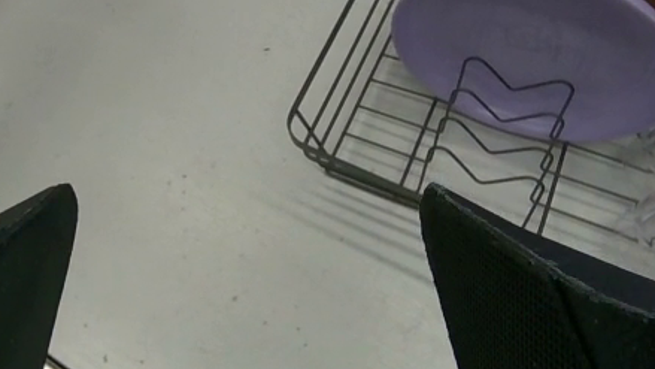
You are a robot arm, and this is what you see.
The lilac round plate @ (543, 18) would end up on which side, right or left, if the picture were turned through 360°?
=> Right.
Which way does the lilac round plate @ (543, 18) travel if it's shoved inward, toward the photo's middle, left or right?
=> Left.
